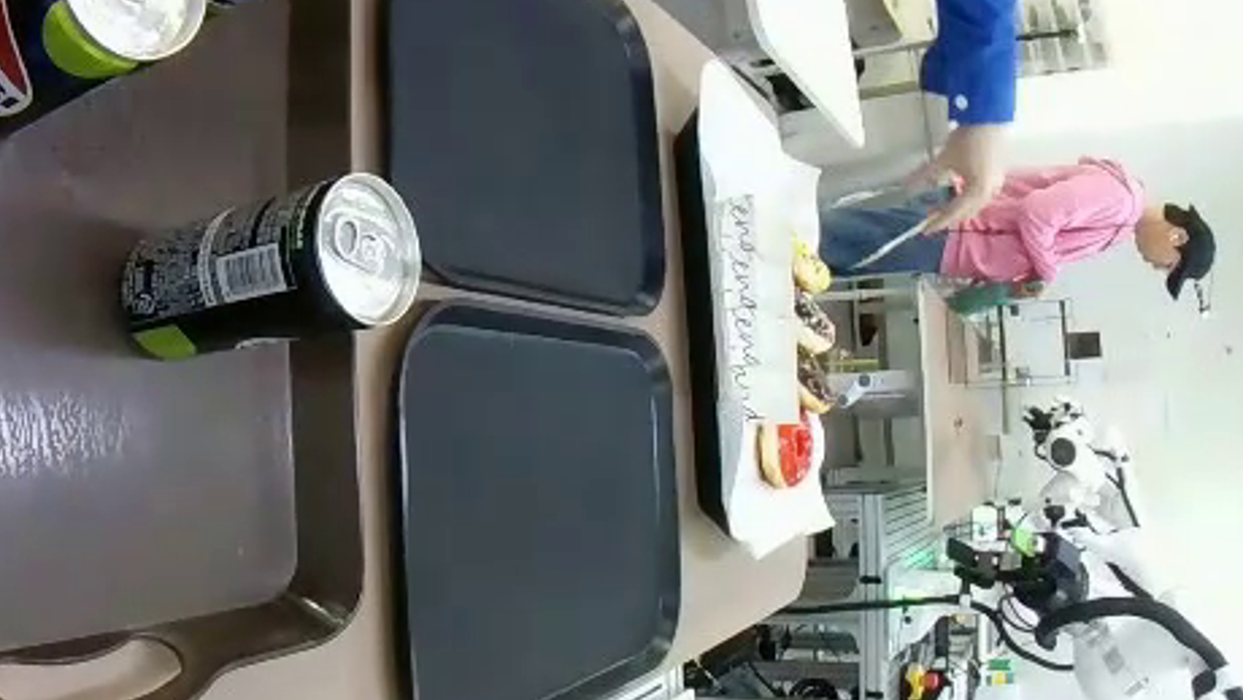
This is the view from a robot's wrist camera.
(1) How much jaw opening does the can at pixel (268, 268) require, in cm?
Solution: 4.7 centimetres
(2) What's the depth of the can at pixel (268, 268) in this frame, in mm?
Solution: 306 millimetres
